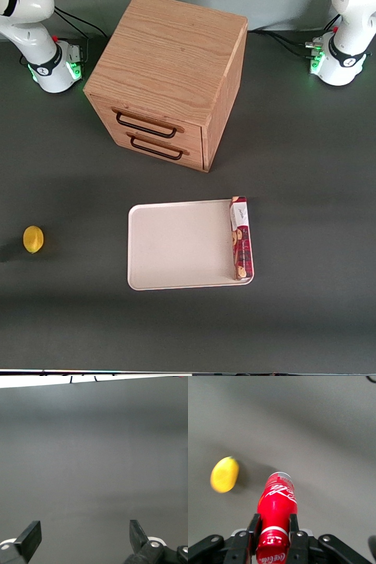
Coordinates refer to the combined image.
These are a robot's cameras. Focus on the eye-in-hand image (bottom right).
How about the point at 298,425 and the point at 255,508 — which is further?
the point at 255,508

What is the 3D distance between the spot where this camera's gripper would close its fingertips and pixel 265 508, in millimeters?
15

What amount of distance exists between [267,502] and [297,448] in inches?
8.35

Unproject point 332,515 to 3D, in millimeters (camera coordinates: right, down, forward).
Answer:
(128, 118, 386)

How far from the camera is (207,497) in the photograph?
14.99 inches

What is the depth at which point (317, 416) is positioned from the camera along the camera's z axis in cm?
33.8

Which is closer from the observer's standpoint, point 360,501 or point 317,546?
point 317,546

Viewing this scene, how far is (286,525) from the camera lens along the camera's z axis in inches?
5.50

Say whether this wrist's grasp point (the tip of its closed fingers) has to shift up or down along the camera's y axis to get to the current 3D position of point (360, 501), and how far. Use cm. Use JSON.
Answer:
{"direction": "down", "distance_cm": 2.5}

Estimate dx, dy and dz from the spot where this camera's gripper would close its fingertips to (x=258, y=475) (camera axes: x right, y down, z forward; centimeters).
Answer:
(-4.8, -4.0, 21.2)

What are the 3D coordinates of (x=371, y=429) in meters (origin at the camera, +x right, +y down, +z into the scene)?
(0.204, -0.093, 0.341)

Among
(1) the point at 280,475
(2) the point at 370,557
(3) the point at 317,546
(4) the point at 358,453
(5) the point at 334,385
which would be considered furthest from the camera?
(2) the point at 370,557

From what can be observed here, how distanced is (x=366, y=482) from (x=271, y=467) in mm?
234

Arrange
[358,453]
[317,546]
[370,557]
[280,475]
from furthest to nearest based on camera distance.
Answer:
1. [370,557]
2. [358,453]
3. [280,475]
4. [317,546]

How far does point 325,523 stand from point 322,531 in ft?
0.085

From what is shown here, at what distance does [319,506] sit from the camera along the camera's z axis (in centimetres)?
38.0

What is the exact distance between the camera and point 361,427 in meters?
0.341

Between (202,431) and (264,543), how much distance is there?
0.322 m

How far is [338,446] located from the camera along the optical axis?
350 mm

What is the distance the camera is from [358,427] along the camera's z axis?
0.341 metres

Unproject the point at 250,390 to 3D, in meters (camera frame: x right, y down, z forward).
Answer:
(-0.068, -0.174, 0.328)

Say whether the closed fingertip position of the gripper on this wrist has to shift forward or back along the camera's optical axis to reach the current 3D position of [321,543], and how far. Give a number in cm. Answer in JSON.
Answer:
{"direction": "back", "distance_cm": 5.6}

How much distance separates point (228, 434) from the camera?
0.348m

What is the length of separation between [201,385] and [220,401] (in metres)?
0.051

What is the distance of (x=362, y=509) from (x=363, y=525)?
44 mm

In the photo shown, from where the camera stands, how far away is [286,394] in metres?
0.329

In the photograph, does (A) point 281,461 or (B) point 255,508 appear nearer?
(A) point 281,461
